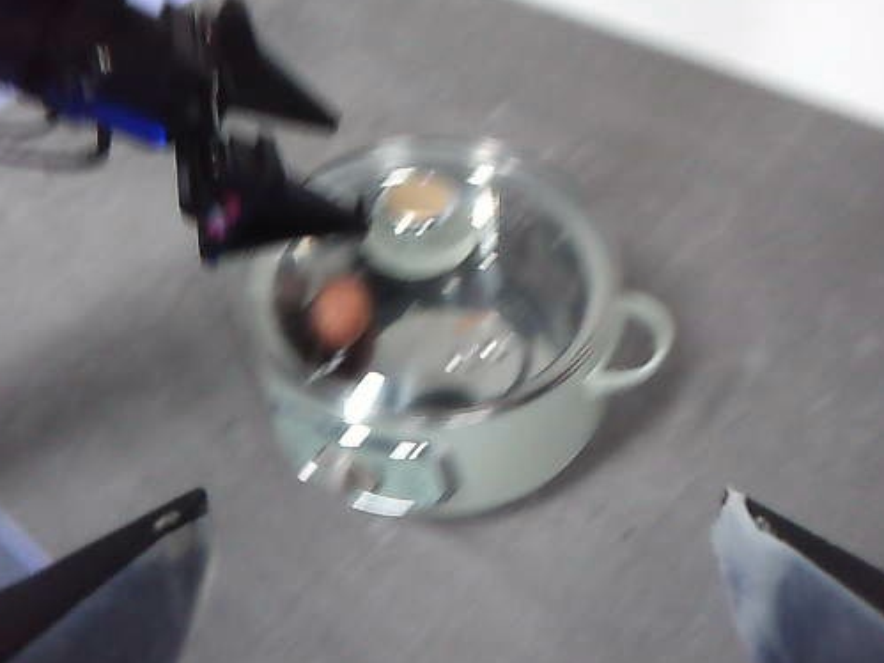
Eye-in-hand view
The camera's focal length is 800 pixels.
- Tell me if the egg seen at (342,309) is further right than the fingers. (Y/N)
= N.
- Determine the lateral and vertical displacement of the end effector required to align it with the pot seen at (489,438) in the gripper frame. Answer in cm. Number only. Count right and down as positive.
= [+1.3, +13.5]
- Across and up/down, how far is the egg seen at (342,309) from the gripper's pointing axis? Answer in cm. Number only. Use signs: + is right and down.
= [-8.4, +9.4]
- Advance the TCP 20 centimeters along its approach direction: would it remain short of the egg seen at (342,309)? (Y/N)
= Y.
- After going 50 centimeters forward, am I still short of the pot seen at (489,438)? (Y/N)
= N.
